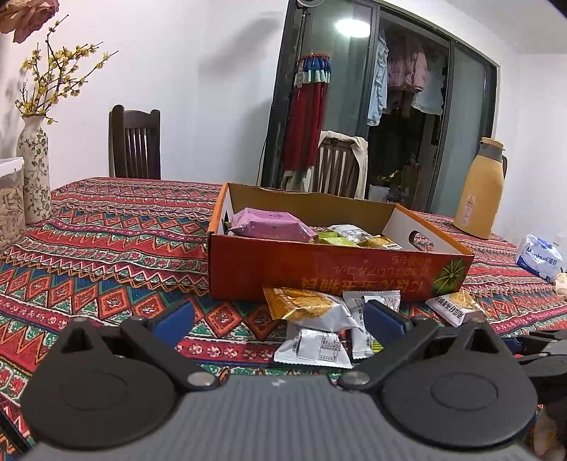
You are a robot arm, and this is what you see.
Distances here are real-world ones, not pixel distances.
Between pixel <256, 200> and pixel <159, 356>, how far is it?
393 millimeters.

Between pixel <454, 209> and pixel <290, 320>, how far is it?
2934 millimeters.

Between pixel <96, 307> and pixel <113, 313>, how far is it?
20 millimeters.

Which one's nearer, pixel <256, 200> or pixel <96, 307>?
Pixel <96, 307>.

